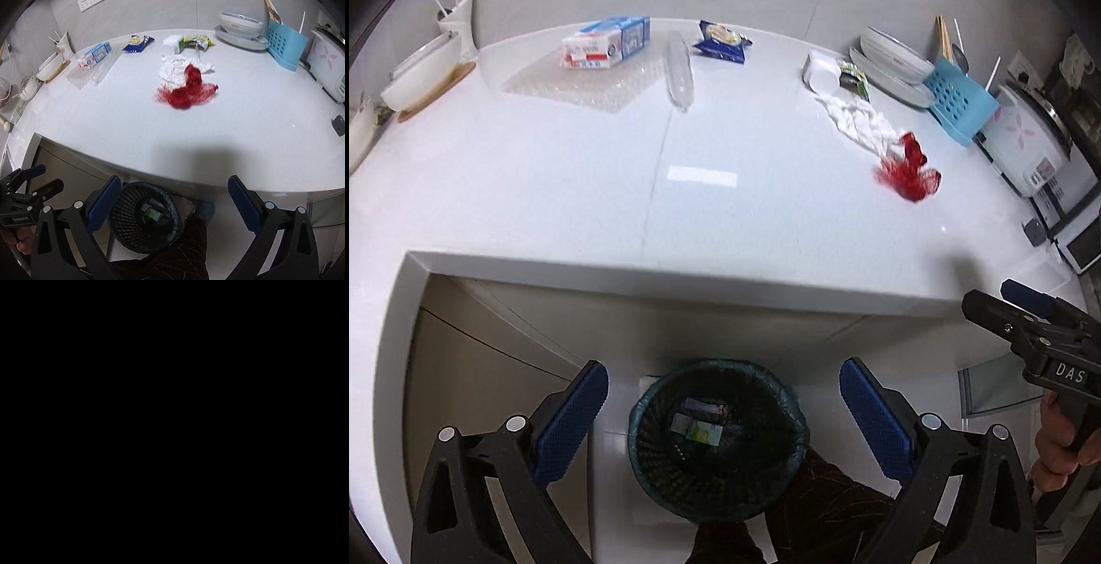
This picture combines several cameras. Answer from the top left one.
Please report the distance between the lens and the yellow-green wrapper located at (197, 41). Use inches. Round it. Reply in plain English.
From where the picture was taken, the yellow-green wrapper located at (197, 41) is about 10 in away.
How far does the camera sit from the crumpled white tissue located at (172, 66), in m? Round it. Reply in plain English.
Along the camera's viewing axis, the crumpled white tissue located at (172, 66) is 0.23 m out.
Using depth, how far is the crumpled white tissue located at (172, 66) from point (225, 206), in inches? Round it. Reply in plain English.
The distance from the crumpled white tissue located at (172, 66) to point (225, 206) is 36 in.
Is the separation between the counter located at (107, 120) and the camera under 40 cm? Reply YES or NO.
YES
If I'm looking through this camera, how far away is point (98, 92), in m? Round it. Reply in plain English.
From the viewpoint of this photo, point (98, 92) is 0.24 m away.
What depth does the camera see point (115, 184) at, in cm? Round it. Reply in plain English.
The estimated depth of point (115, 184) from the camera is 9 cm.
